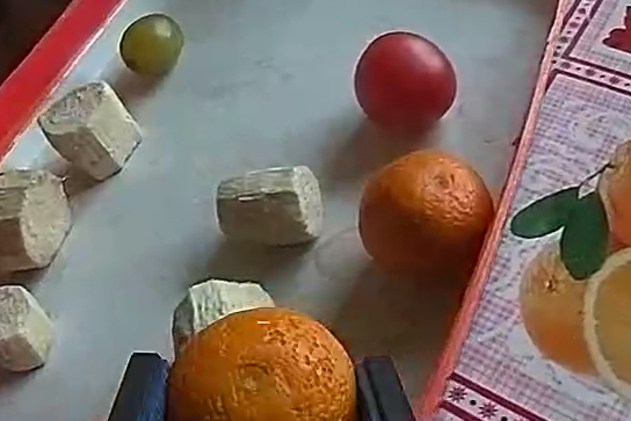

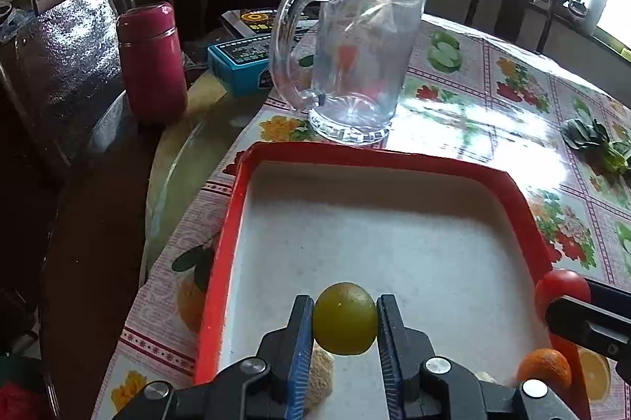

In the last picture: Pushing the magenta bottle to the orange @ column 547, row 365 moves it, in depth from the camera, closer
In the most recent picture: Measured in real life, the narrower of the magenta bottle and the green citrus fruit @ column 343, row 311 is the green citrus fruit.
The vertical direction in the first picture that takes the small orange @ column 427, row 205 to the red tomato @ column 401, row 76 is up.
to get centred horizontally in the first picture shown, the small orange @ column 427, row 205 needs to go left.
